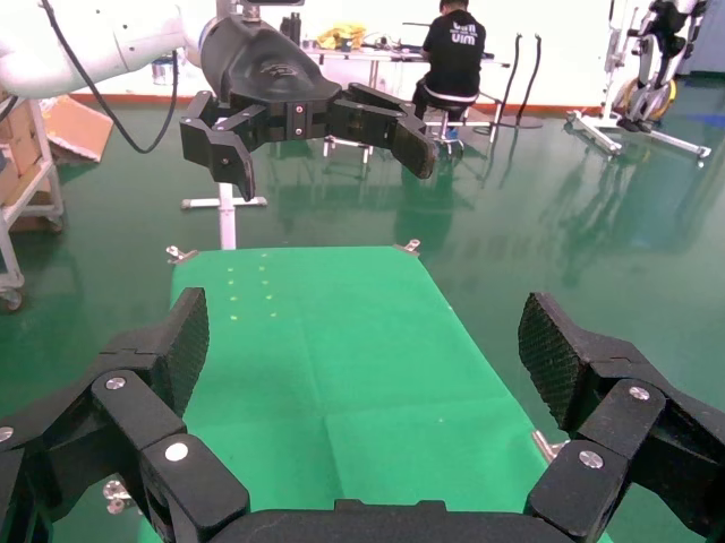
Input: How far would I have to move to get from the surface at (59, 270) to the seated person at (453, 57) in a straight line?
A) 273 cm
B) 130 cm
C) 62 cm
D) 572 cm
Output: A) 273 cm
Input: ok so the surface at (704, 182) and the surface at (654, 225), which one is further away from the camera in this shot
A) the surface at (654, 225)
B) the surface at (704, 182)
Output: B) the surface at (704, 182)
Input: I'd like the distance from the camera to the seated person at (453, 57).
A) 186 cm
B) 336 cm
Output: B) 336 cm
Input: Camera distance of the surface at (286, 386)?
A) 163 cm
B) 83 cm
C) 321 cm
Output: B) 83 cm
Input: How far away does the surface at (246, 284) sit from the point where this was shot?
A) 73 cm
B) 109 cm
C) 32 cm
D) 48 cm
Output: B) 109 cm
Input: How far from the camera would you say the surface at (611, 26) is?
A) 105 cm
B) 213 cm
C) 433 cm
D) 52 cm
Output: C) 433 cm
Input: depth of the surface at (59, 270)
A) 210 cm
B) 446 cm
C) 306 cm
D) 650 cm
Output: A) 210 cm
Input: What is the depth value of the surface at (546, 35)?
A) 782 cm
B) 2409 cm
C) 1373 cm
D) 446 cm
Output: D) 446 cm
